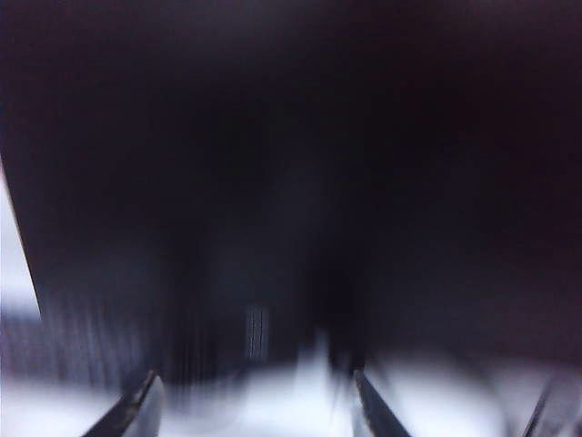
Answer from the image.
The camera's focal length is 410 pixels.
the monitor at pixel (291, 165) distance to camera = 320 millimetres.
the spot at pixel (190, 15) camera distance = 302 millimetres.
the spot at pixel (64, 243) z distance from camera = 429 millimetres.
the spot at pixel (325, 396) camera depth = 460 millimetres.
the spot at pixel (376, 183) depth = 305 millimetres.
